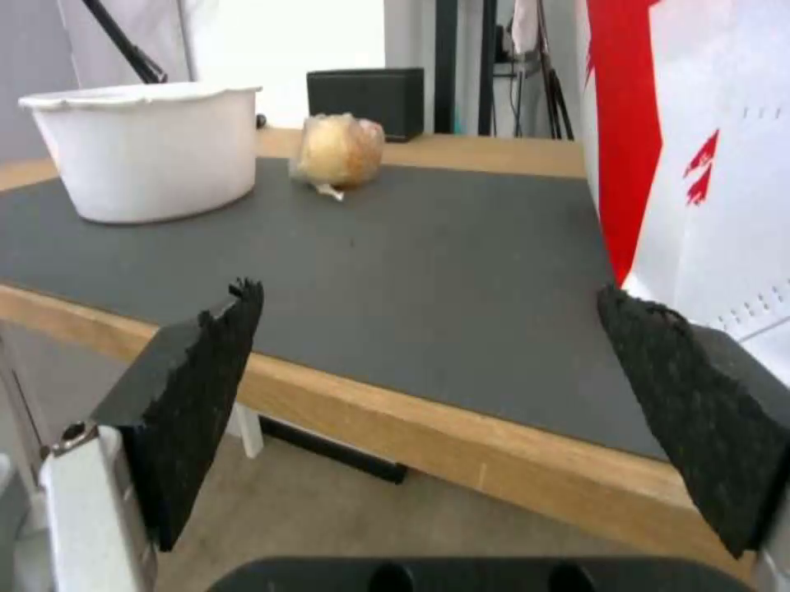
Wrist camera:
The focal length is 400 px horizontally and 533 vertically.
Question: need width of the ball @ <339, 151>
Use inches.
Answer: 3.8

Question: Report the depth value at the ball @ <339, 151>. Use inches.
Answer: 18.4

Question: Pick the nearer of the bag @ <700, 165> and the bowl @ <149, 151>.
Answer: bag

